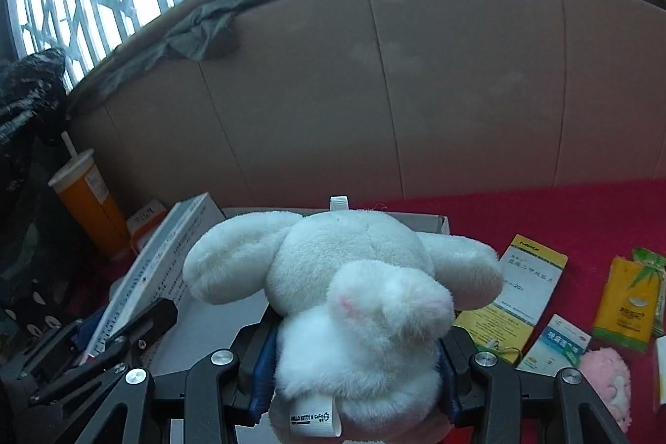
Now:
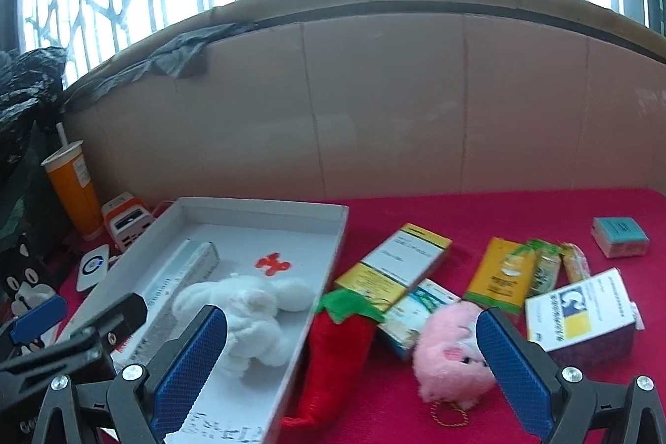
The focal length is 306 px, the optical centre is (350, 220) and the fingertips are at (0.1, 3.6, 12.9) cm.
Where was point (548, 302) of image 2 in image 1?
out of view
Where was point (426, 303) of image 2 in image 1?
[563, 351]
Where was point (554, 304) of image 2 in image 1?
out of view
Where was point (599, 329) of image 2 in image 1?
out of view
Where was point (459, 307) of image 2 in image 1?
[603, 359]
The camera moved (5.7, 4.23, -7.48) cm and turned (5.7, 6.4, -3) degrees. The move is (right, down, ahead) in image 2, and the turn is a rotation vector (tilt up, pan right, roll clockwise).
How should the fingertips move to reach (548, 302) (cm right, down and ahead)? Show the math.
In image 1: out of view, so can't triangulate
Depth by eye ≈ 18.5 cm
Right of the camera ≈ 14.6 cm
Down from the camera ≈ 6.1 cm
From the fingertips = (right, down, depth) - fingertips = (14.6, 6.1, 18.5) - (0.1, 3.6, 12.9) = (14.5, 2.5, 5.6) cm
Between the fingers? no
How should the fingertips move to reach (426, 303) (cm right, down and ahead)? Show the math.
In image 1: (563, 351)
Lens distortion: too large to triangulate
Depth by eye ≈ 23.8 cm
Right of the camera ≈ 6.2 cm
Down from the camera ≈ 6.8 cm
From the fingertips = (right, down, depth) - fingertips = (6.2, 6.8, 23.8) - (0.1, 3.6, 12.9) = (6.1, 3.2, 10.9) cm
Between the fingers? no
